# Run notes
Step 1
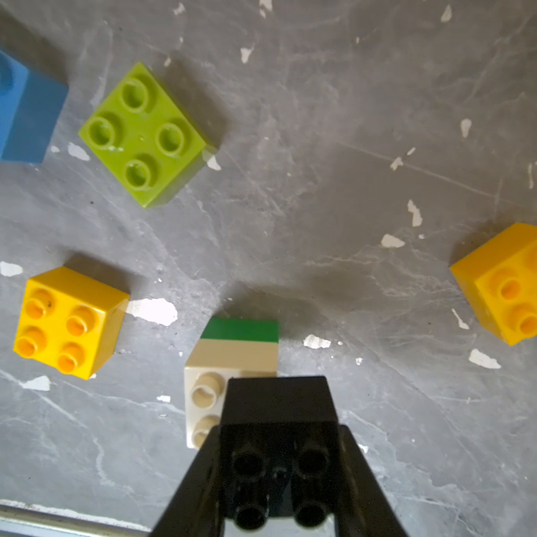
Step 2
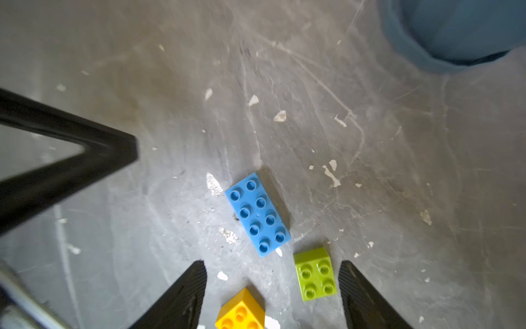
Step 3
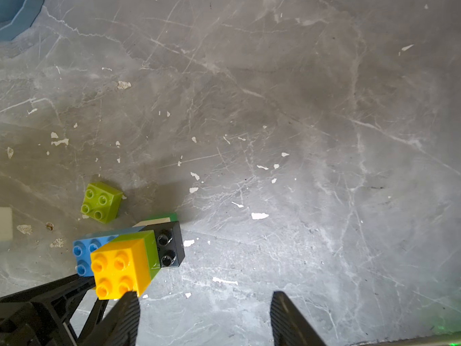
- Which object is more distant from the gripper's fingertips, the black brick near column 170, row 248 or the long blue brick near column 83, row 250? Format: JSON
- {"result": "long blue brick"}
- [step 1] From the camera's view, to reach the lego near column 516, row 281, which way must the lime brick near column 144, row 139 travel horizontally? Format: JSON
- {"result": "right"}
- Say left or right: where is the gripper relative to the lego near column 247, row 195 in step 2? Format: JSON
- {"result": "right"}
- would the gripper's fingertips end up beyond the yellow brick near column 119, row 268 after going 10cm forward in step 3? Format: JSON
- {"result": true}
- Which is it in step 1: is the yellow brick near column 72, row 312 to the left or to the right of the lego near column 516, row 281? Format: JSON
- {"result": "left"}
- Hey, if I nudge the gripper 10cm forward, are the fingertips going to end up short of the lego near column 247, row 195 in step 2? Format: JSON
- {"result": false}
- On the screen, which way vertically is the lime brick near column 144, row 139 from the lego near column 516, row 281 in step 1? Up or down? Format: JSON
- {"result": "up"}
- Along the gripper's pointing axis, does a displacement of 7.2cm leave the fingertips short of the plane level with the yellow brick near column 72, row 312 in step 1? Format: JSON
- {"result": false}
